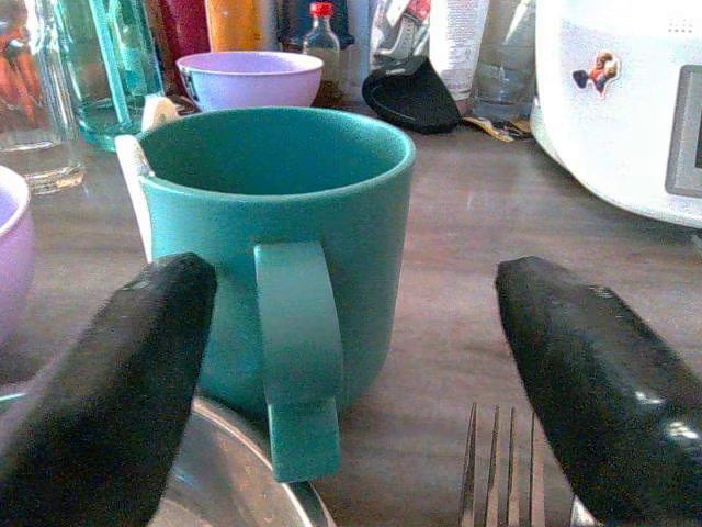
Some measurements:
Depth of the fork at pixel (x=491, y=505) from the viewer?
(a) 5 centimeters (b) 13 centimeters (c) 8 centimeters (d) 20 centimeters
(b) 13 centimeters
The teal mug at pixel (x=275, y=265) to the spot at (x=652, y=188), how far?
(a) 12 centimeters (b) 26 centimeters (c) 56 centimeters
(b) 26 centimeters
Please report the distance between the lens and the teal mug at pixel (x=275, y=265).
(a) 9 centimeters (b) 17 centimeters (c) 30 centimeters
(a) 9 centimeters
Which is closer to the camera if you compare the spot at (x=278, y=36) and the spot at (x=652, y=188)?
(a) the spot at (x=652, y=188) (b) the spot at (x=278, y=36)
(a) the spot at (x=652, y=188)
